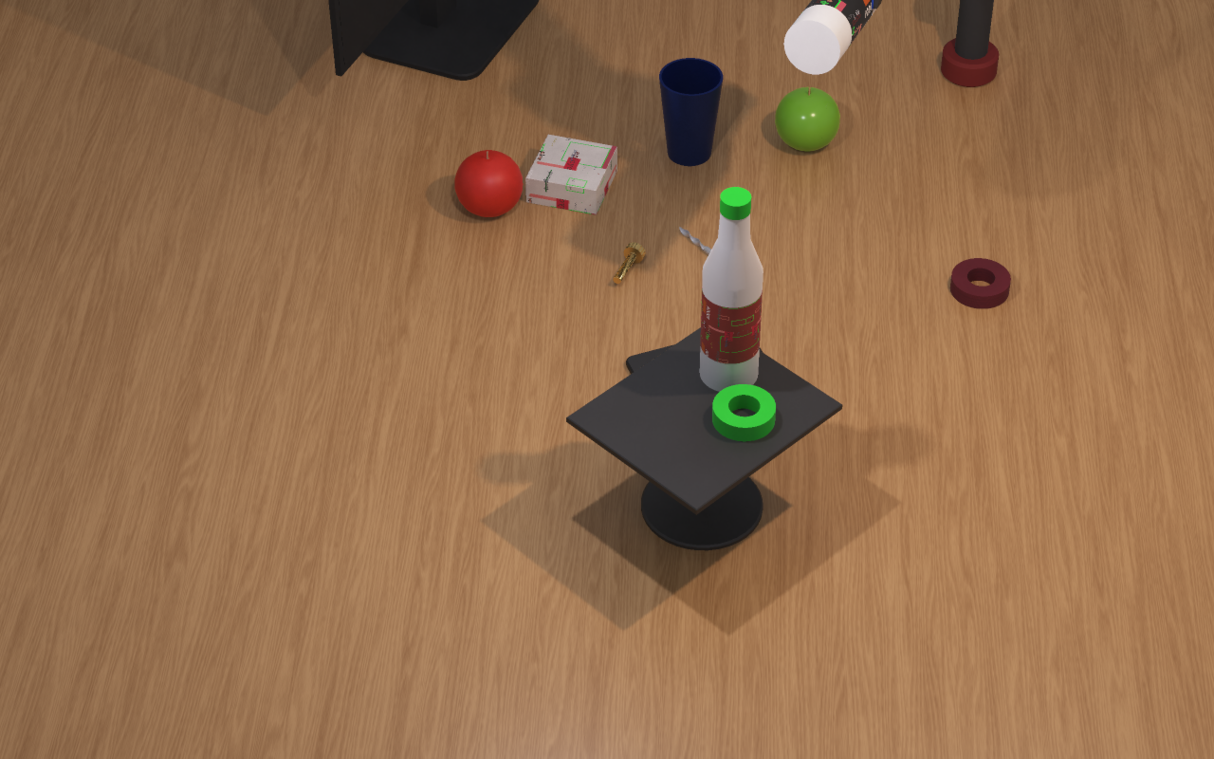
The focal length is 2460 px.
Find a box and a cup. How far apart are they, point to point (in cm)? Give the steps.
Box: pixel (571, 175), depth ≈ 293.4 cm
Cup: pixel (689, 108), depth ≈ 293.7 cm
Difference across the image ≈ 16.2 cm
Depth difference = 293.7 - 293.4 = 0.3 cm
Straight-line distance = √(difference across the image² + depth difference²) = √(16.2² + 0.3²) = 16.2 cm
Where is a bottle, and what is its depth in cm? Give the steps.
Pixel: (731, 299)
Edge pixels: (701, 288), (761, 290)
Size in the image = √((761 - 701)² + (290 - 288)²) = 60 px
Actual size ≈ 5.9 cm
Depth = focal length · actual size / size in the image = 2460 · 5.9 / 60 = 241.9 cm
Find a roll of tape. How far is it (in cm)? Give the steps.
Pixel: (979, 292)
Edge pixels: (951, 279), (1009, 287)
Size in the image = √((1009 - 951)² + (287 - 279)²) = 59 px
Actual size ≈ 6.5 cm
Depth = focal length · actual size / size in the image = 2460 · 6.5 / 59 = 271.0 cm
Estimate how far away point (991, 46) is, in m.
3.130
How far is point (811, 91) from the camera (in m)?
2.997
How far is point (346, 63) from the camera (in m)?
2.961
